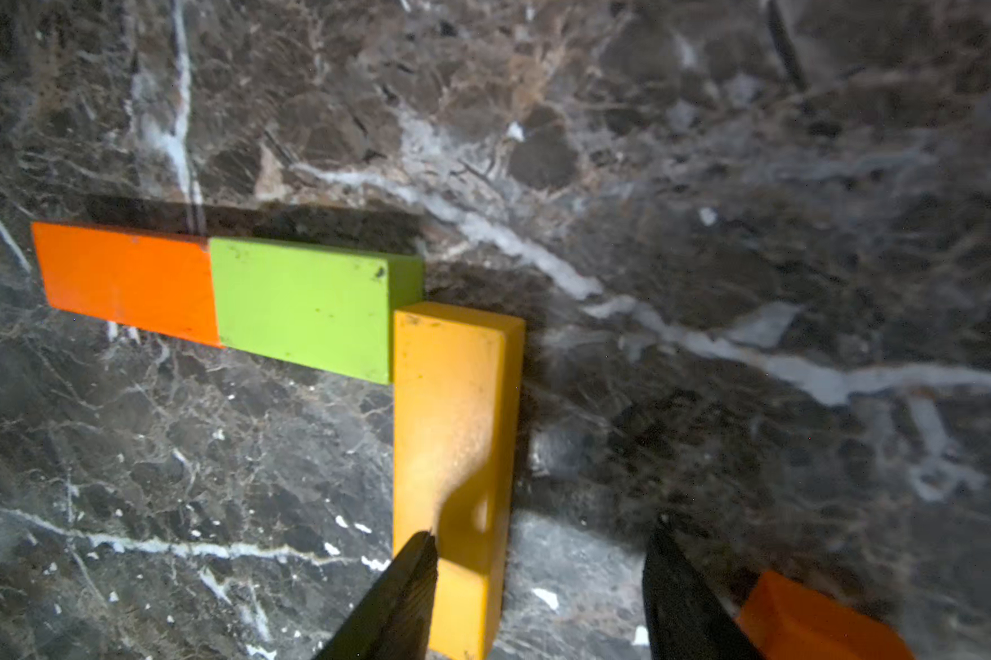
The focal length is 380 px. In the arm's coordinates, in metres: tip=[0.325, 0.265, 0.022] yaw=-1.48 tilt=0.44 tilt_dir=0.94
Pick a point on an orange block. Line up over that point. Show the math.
Orange block: pixel (133, 278)
Where the gripper would land: (549, 524)
Error right in the picture ≈ -0.131 m
Error up in the picture ≈ 0.060 m
Picture right, in the arm's axes = (cos(yaw), sin(yaw)) = (cos(-1.48), sin(-1.48)) = (0.091, -0.996)
Picture up, in the arm's axes = (-sin(yaw), cos(yaw)) = (0.996, 0.091)
Move = error right · picture right + error up · picture up = -0.131 · (0.091, -0.996) + 0.060 · (0.996, 0.091) = (0.048, 0.136) m
Target = tip + move = (0.325, 0.265) + (0.048, 0.136) = (0.373, 0.401) m
Distance to move = √(0.048² + 0.136²) = 0.144 m
Lined up to begin with (within 0.02 m)? 0.144 ≥ 0.02, so no
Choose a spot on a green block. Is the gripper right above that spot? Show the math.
Green block: pixel (306, 301)
Where the gripper would land: (549, 524)
Error right in the picture ≈ -0.060 m
Error up in the picture ≈ 0.056 m
Picture right, in the arm's axes = (cos(yaw), sin(yaw)) = (cos(-1.48), sin(-1.48)) = (0.091, -0.996)
Picture up, in the arm's axes = (-sin(yaw), cos(yaw)) = (0.996, 0.091)
Move = error right · picture right + error up · picture up = -0.060 · (0.091, -0.996) + 0.056 · (0.996, 0.091) = (0.050, 0.065) m
Target = tip + move = (0.325, 0.265) + (0.050, 0.065) = (0.375, 0.330) m
Distance to move = √(0.050² + 0.065²) = 0.082 m
Lined up (within 0.02 m)? 0.082 ≥ 0.02, so no
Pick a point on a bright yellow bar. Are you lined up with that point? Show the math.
Bright yellow bar: pixel (457, 346)
Where the gripper would land: (549, 524)
Error right in the picture ≈ -0.017 m
Error up in the picture ≈ 0.048 m
Picture right, in the arm's axes = (cos(yaw), sin(yaw)) = (cos(-1.48), sin(-1.48)) = (0.091, -0.996)
Picture up, in the arm's axes = (-sin(yaw), cos(yaw)) = (0.996, 0.091)
Move = error right · picture right + error up · picture up = -0.017 · (0.091, -0.996) + 0.048 · (0.996, 0.091) = (0.046, 0.021) m
Target = tip + move = (0.325, 0.265) + (0.046, 0.021) = (0.371, 0.286) m
Distance to move = √(0.046² + 0.021²) = 0.051 m
Lined up (within 0.02 m)? 0.051 ≥ 0.02, so no
